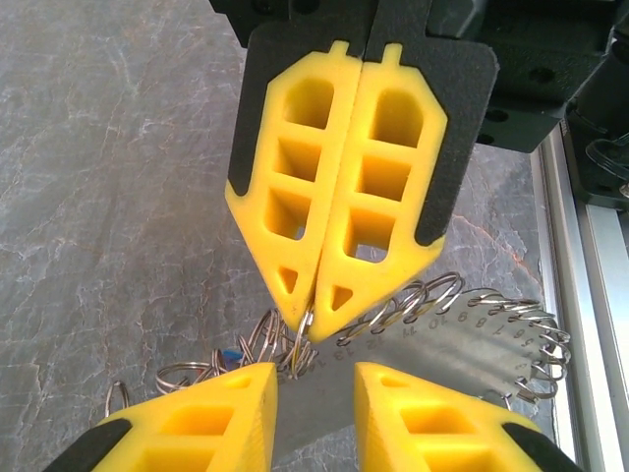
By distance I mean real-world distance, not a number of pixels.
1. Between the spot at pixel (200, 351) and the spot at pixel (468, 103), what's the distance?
19.9 cm
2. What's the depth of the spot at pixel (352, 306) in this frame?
8.6 cm
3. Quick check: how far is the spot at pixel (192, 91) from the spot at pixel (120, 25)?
17.8 cm
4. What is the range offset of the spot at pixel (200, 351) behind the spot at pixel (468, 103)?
14.9 cm
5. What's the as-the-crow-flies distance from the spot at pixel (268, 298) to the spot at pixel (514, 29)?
19.1 cm
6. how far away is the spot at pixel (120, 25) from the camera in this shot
46.0 cm
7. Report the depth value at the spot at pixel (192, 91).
37.8 cm
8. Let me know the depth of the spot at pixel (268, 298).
24.5 cm
